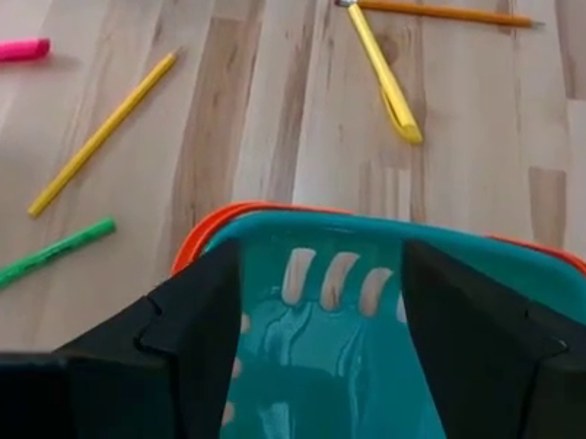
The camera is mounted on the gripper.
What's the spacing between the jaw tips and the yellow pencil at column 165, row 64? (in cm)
31.3 cm.
